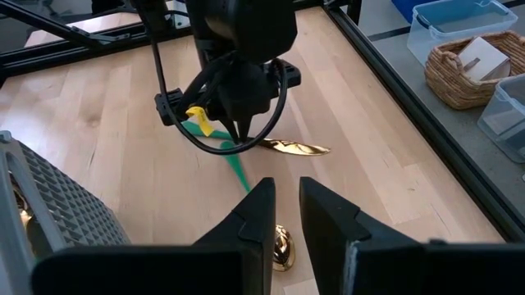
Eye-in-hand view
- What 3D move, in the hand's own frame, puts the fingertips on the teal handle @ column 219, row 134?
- Left by 8 centimeters, then down by 7 centimeters, then forward by 30 centimeters.
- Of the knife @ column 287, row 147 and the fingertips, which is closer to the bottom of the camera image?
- The fingertips.
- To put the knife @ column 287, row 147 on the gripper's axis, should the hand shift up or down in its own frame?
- Down.
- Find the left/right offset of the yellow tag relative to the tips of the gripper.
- Left by 8 centimeters.
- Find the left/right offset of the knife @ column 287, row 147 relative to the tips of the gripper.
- Right by 3 centimeters.
